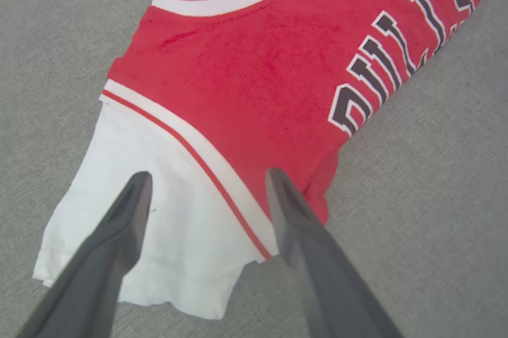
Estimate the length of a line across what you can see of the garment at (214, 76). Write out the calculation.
Physical size ≈ 16.9 cm
Edges: (140, 24), (336, 162)
Size in the image = √((336 − 140)² + (162 − 24)²) = 240 px
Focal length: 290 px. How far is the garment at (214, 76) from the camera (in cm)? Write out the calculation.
Depth = focal length × physical size ÷ size in the image = 290 × 16.9 ÷ 240 = 20.4 cm
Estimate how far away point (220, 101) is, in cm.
18.9
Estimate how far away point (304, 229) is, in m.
0.077
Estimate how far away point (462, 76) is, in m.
0.208
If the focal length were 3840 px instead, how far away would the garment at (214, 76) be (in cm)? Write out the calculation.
Depth = focal length × physical size ÷ size in the image = 3840 × 16.9 ÷ 240 = 270.4 cm
